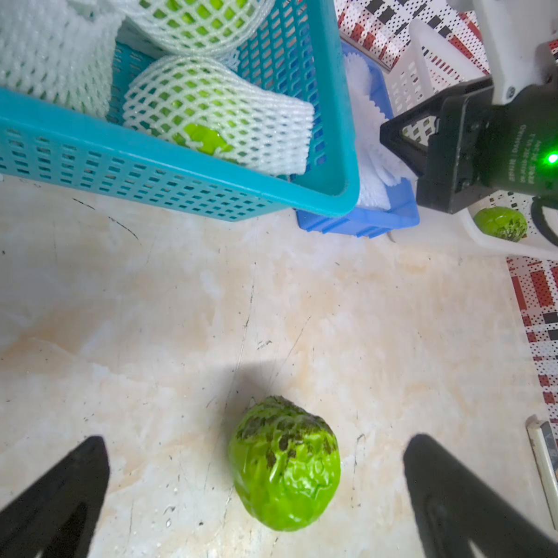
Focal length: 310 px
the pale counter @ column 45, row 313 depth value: 186 millimetres.
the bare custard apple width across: 69 millimetres.
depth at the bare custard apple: 181 millimetres.
